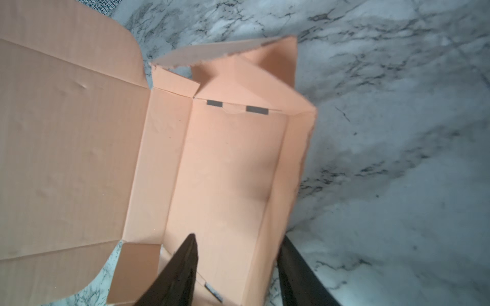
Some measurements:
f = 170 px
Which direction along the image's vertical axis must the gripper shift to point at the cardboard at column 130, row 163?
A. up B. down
A.
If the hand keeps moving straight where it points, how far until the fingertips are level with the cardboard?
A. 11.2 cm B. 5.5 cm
B.
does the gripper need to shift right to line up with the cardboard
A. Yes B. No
B.
